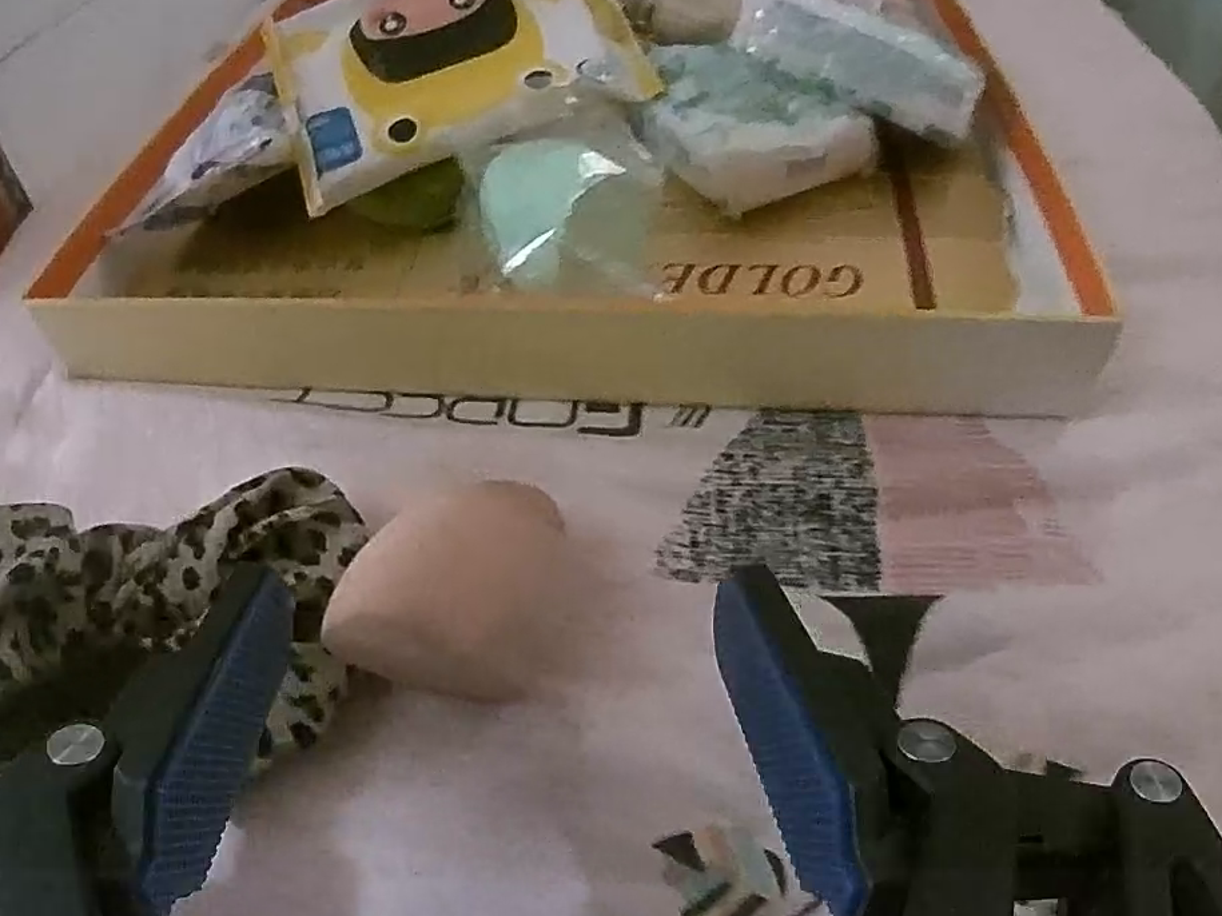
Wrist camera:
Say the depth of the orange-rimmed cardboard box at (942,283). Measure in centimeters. 20.4 cm
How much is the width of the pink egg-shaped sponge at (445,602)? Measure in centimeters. 3.6 cm
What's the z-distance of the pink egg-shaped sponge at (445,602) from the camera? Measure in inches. 5.5 in
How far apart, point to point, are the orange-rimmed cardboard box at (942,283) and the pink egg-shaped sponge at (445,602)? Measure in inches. 6.2 in
